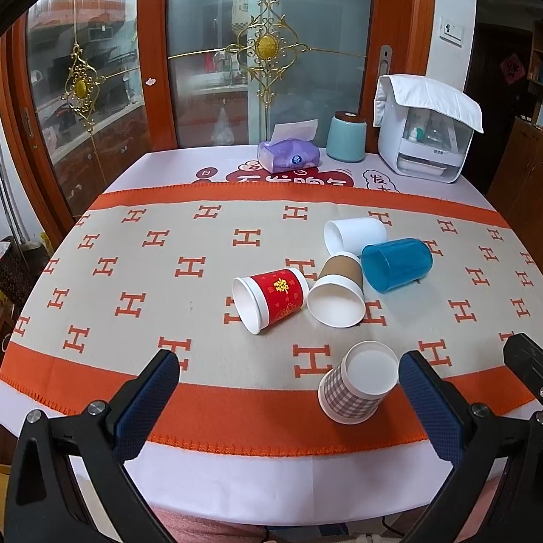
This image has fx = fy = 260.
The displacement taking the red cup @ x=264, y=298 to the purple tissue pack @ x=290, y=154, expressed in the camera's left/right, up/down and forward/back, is 4 centimetres right, 32 centimetres up and 30 centimetres forward.
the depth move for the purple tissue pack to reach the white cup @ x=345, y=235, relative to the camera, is closer
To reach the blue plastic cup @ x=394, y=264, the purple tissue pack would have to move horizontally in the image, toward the right.
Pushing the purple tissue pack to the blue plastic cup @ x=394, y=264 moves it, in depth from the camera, closer
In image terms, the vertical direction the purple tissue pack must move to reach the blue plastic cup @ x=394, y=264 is down.
